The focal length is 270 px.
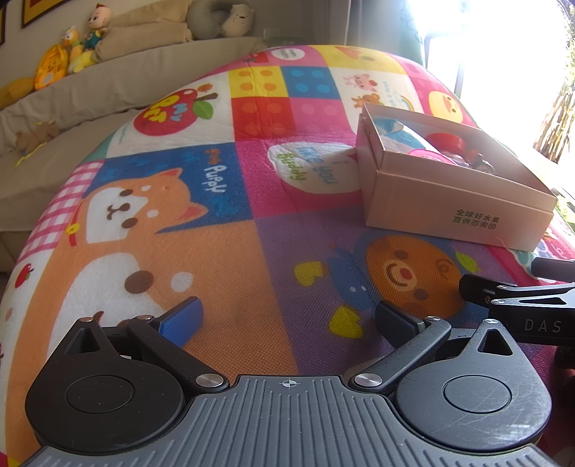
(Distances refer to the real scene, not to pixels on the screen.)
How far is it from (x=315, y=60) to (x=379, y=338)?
536 millimetres

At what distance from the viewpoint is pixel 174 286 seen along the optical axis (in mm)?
167

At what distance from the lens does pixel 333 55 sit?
48.6 centimetres

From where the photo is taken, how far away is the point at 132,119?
365 mm

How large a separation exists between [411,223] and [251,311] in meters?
0.145

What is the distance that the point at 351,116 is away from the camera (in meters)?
0.435

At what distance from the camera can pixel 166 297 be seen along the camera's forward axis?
0.159 metres

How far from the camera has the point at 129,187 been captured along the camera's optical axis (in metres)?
0.269

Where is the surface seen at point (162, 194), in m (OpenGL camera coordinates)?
(-0.130, 0.045, -0.256)

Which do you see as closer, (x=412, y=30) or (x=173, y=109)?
(x=173, y=109)

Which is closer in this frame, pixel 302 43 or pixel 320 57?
pixel 320 57

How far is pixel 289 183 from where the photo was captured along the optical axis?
0.275 m

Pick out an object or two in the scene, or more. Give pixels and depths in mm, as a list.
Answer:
- box (449,212): 193 mm

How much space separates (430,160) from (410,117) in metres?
0.180

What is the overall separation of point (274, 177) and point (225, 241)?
0.109 meters

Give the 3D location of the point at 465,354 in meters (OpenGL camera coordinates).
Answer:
(0.053, -0.035, -0.063)

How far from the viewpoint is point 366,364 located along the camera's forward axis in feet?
0.419

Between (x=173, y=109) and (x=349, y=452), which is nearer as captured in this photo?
(x=349, y=452)
